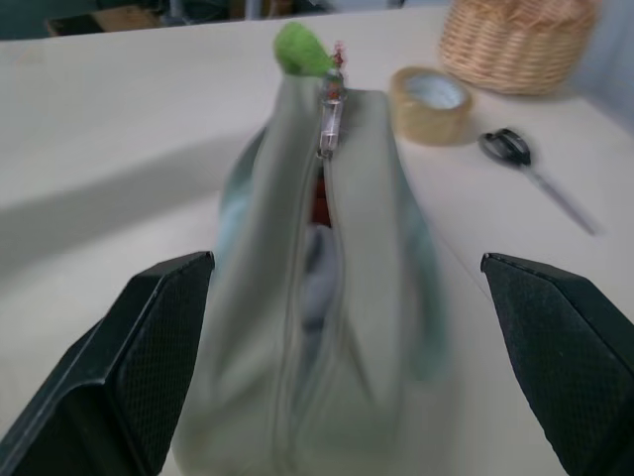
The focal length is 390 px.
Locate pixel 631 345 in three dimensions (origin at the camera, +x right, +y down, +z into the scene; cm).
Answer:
(5.0, 1.7, 6.0)

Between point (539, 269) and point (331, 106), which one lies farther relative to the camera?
point (331, 106)

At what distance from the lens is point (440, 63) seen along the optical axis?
566mm

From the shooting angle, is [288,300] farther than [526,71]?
No

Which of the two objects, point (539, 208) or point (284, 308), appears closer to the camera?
point (284, 308)

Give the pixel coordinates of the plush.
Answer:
(302, 51)

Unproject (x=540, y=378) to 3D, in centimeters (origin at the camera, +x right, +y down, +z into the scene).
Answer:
(4.5, 2.8, 7.6)

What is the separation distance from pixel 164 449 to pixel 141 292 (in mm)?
29

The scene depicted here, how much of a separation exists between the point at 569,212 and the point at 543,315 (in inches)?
15.29

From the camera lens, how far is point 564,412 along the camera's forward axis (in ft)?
0.227

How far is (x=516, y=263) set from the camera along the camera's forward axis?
0.088 metres

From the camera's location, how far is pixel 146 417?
0.209ft

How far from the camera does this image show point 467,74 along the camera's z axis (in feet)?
1.725

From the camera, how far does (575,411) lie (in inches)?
2.62

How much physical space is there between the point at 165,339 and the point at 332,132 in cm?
16.3

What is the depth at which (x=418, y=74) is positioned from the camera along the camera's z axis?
471 millimetres

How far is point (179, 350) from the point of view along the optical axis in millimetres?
77
